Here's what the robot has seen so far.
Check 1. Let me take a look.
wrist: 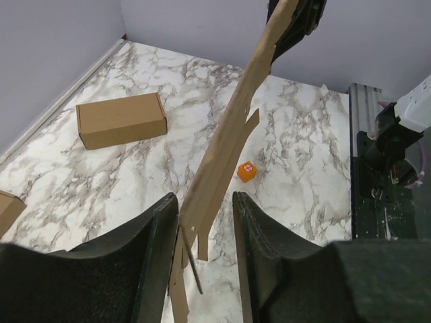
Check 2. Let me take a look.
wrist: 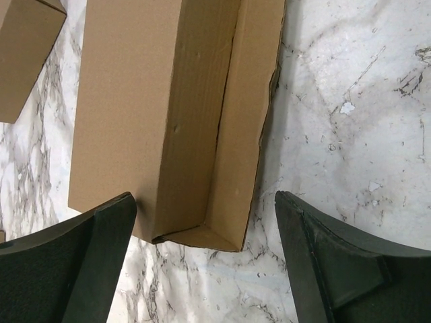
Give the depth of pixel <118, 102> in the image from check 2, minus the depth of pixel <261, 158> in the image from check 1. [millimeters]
-441 mm

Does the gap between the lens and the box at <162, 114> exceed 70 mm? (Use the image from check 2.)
yes

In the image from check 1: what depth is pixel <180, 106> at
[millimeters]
683 mm

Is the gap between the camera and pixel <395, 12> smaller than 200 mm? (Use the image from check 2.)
yes

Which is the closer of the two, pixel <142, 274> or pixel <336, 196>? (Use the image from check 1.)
pixel <142, 274>

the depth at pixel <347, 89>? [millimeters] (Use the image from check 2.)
143 mm

